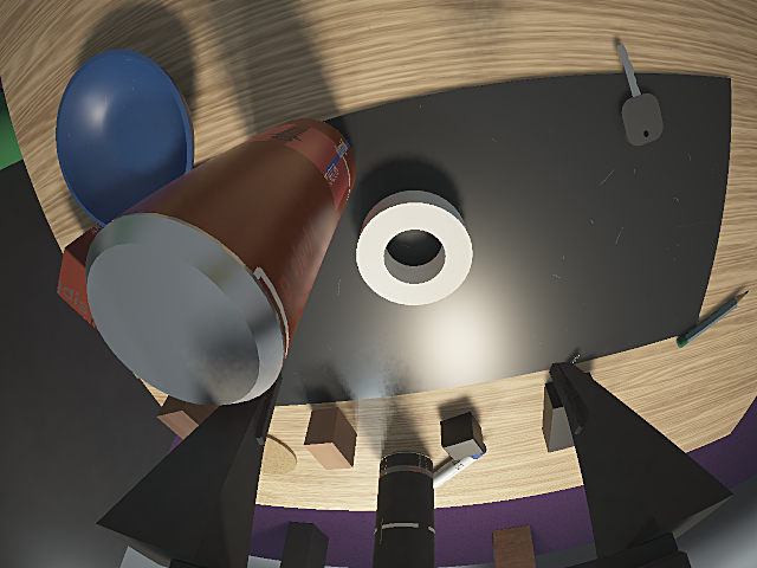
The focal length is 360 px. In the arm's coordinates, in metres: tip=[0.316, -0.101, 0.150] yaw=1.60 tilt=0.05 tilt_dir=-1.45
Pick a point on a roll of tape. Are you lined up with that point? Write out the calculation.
Roll of tape: at (420, 277)
Going straight down, the gripper lands at: (414, 240)
Error right in the image ~ 0.004 m
Error up in the image ~ -0.016 m
Image right, in the arm's axes = (cos(yaw), sin(yaw)) = (cos(1.60), sin(1.60)) = (-0.029, 1.000)
Image up, in the arm's axes = (-sin(yaw), cos(yaw)) = (-1.000, -0.029)
Move = error right * image right + error up * image up = 0.004 * (-0.029, 1.000) + (-0.016) * (-1.000, -0.029) = (0.016, 0.004) m
Goal = tip + move = (0.316, -0.101) + (0.016, 0.004) = (0.332, -0.097) m
Length of the move = sqrt(0.016**2 + 0.004**2) = 0.016 m
Lined up (within 0.02 m)? 0.016 < 0.02, so yes
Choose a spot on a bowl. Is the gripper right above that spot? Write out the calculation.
Bowl: at (122, 133)
Going straight down, the gripper lands at: (414, 240)
Error right in the image ~ -0.172 m
Error up in the image ~ 0.078 m
Image right, in the arm's axes = (cos(yaw), sin(yaw)) = (cos(1.60), sin(1.60)) = (-0.029, 1.000)
Image up, in the arm's axes = (-sin(yaw), cos(yaw)) = (-1.000, -0.029)
Move = error right * image right + error up * image up = -0.172 * (-0.029, 1.000) + 0.078 * (-1.000, -0.029) = (-0.073, -0.174) m
Goal = tip + move = (0.316, -0.101) + (-0.073, -0.174) = (0.243, -0.275) m
Length of the move = sqrt((-0.073)**2 + (-0.174)**2) = 0.189 m
Lined up (within 0.02 m)? 0.189 >= 0.02, so no
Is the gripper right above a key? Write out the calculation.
Key: at (638, 108)
Going straight down, the gripper lands at: (414, 240)
Error right in the image ~ 0.121 m
Error up in the image ~ 0.088 m
Image right, in the arm's axes = (cos(yaw), sin(yaw)) = (cos(1.60), sin(1.60)) = (-0.029, 1.000)
Image up, in the arm's axes = (-sin(yaw), cos(yaw)) = (-1.000, -0.029)
Move = error right * image right + error up * image up = 0.121 * (-0.029, 1.000) + 0.088 * (-1.000, -0.029) = (-0.092, 0.118) m
Goal = tip + move = (0.316, -0.101) + (-0.092, 0.118) = (0.224, 0.017) m
Length of the move = sqrt((-0.092)**2 + 0.118**2) = 0.150 m
Lined up (within 0.02 m)? 0.150 >= 0.02, so no
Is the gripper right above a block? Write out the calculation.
Block: at (331, 439)
Going straight down, the gripper lands at: (414, 240)
Error right in the image ~ -0.058 m
Error up in the image ~ -0.153 m
Image right, in the arm's axes = (cos(yaw), sin(yaw)) = (cos(1.60), sin(1.60)) = (-0.029, 1.000)
Image up, in the arm's axes = (-sin(yaw), cos(yaw)) = (-1.000, -0.029)
Move = error right * image right + error up * image up = -0.058 * (-0.029, 1.000) + (-0.153) * (-1.000, -0.029) = (0.155, -0.054) m
Goal = tip + move = (0.316, -0.101) + (0.155, -0.054) = (0.471, -0.155) m
Length of the move = sqrt(0.155**2 + (-0.054)**2) = 0.164 m
Lined up (within 0.02 m)? 0.164 >= 0.02, so no
